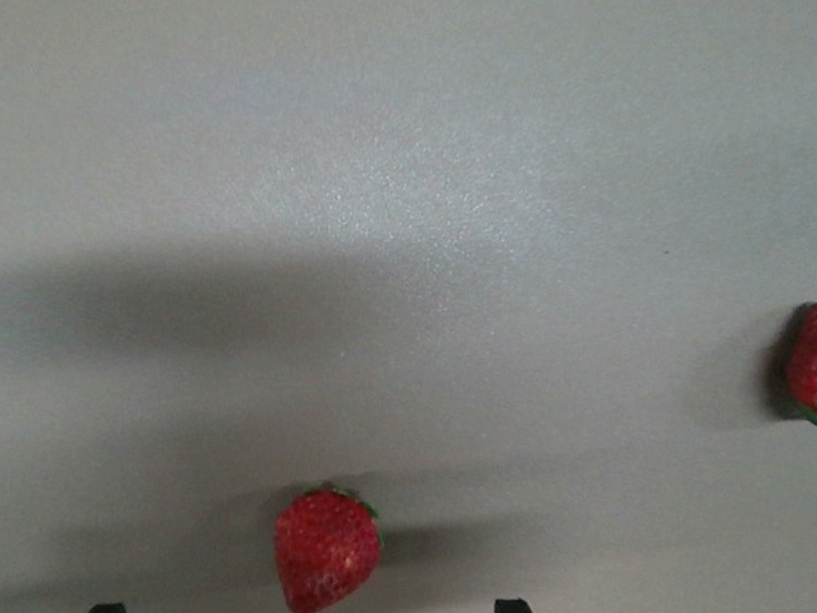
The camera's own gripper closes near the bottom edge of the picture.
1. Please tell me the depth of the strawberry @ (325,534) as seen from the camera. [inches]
about 6.8 inches
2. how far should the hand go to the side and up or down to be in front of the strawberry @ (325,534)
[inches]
right by 0.1 inches / up by 0.7 inches
